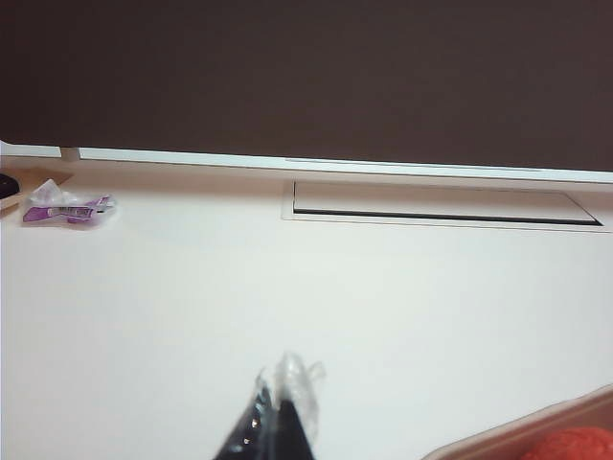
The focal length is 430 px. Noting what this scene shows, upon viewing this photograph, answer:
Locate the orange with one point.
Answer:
[579,447]

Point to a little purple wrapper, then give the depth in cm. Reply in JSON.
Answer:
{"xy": [67, 205], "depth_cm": 47.5}

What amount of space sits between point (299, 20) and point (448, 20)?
18.0 cm

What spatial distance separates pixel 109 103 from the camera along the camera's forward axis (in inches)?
22.77

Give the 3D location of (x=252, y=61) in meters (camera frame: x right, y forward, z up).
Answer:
(-0.079, 0.552, 0.214)

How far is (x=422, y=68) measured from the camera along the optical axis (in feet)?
1.829

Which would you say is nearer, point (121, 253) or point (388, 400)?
point (388, 400)

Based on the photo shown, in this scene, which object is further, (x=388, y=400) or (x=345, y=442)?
(x=388, y=400)

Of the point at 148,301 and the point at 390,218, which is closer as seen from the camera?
the point at 148,301

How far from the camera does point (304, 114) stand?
587mm

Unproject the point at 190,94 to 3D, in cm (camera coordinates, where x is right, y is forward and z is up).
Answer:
(-16.3, 57.3, 18.0)

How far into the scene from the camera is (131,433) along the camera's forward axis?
10.07 inches

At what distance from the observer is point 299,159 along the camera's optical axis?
2.041ft

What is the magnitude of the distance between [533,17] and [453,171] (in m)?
0.212

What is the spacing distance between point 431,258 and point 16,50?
1.839 feet

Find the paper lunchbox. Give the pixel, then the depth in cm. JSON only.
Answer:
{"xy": [522, 440], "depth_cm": 21.6}

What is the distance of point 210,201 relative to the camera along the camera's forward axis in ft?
1.742

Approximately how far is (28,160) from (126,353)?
1.440ft

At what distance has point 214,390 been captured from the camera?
286 mm

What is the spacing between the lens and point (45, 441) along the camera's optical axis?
0.248 meters
